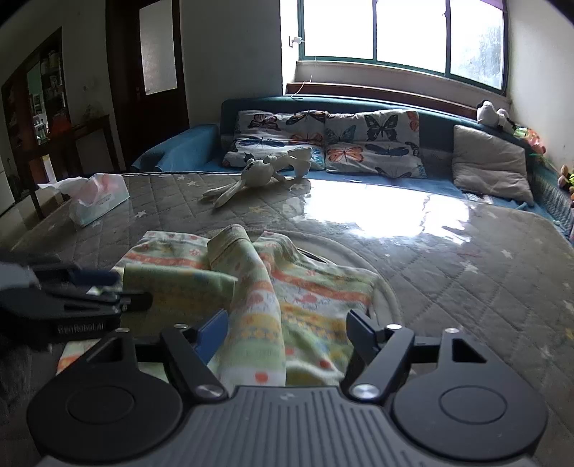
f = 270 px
Where along the depth axis is the tissue pack at (x=97, y=198), counting from the camera? No need to be exact.
~41 centimetres
I need the actual distance from the garment at (x=305, y=287) to the plush rabbit at (x=266, y=169), not the on-screen one. No need to be exact.
~26 centimetres
How far do you reckon the tissue pack at (x=97, y=198) is from the point at (x=177, y=193)? No need to be exact.
~16 centimetres
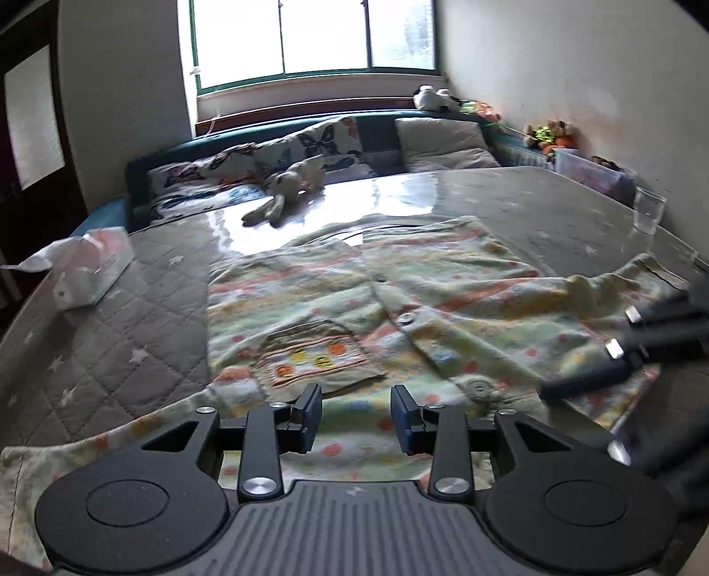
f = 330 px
Where along the depth axis is the pale green patterned shirt at (x=355, y=301), counting from the camera? No need to be exact.
~29 centimetres
I need the actual distance from the point at (x=316, y=44) to the pale green patterned shirt at (x=355, y=301), not the on-screen one. No need to be exact.
~270 centimetres
How far do you reckon the tissue box at (x=89, y=270) is from the point at (x=399, y=147)? No need to be exact.
~187 centimetres
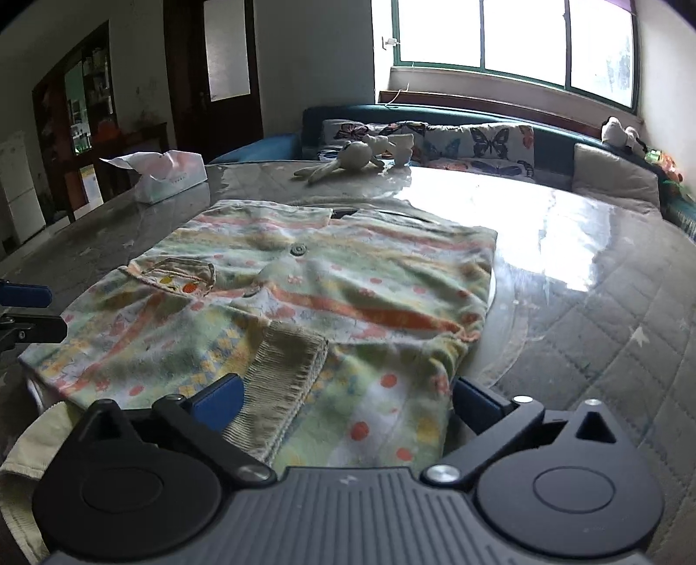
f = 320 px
Where along the depth axis is the wooden door at (x=213, y=65), counting from the camera? No need to be exact.
~198 centimetres
I need the actual distance from the wooden door at (x=213, y=65) to the point at (x=427, y=322), not the on-screen one. No need to be exact.
~291 centimetres
How far do you reckon the point at (x=237, y=262) is from the point at (x=225, y=255)? No need to be exact.
~2 centimetres
